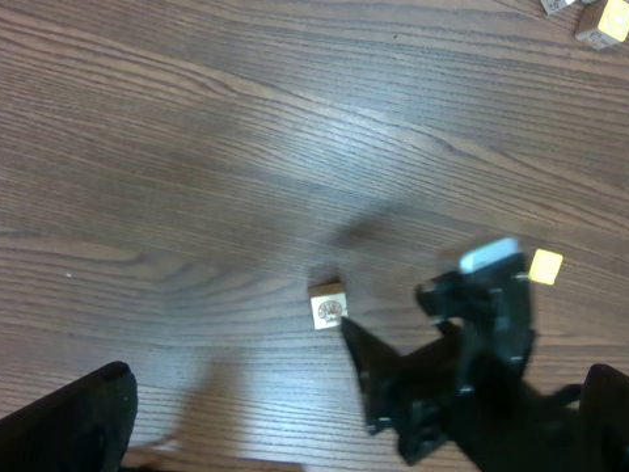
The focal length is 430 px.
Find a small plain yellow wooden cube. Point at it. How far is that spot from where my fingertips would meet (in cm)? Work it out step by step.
Where the fingertips would meet: pixel (347, 387), depth ≈ 9.5 cm
Small plain yellow wooden cube: pixel (544, 268), depth ≈ 39.7 cm
Forward = object depth − fingertip depth = 39.7 − 9.5 = 30.2 cm
Right of the fingertips ≈ 18.1 cm
Down from the fingertips ≈ -0.5 cm
Straight-line distance = √(forward² + right² + down²) = √(30.2² + 18.1² + (-0.5)²) = 35.2 cm
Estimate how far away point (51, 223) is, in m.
0.341
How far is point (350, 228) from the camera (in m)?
0.388
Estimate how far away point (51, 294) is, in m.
0.351
